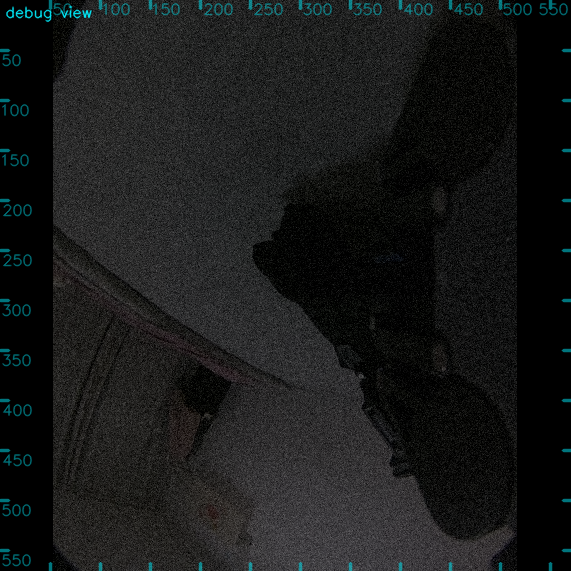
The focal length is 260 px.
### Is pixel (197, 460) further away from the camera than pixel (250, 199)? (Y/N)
Y

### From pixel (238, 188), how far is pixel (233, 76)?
10.7 cm

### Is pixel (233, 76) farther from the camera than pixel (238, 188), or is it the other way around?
Pixel (238, 188)

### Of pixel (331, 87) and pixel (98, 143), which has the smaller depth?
Pixel (331, 87)

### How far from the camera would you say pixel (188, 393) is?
244.7 cm

